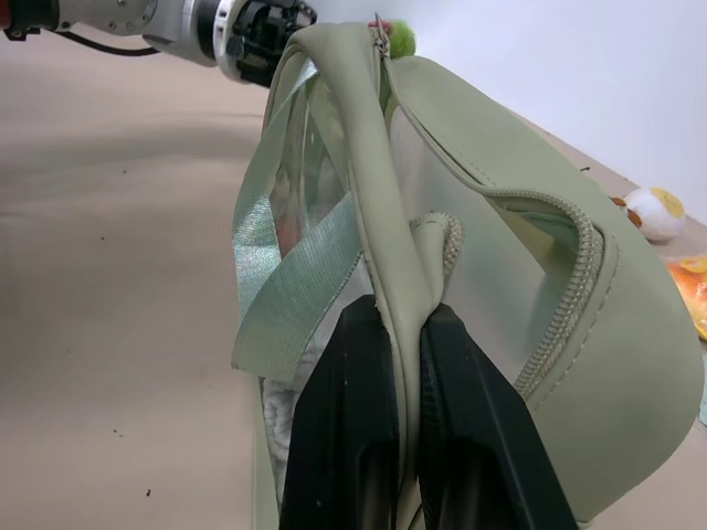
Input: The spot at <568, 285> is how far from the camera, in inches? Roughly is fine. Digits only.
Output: 3
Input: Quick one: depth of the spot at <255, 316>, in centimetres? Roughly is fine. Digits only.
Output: 13
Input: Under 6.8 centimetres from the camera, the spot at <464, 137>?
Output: no
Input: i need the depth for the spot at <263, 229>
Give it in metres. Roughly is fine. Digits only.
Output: 0.21
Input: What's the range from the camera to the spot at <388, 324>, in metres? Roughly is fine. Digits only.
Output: 0.07
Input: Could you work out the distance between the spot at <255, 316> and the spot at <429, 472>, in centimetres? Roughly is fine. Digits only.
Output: 8
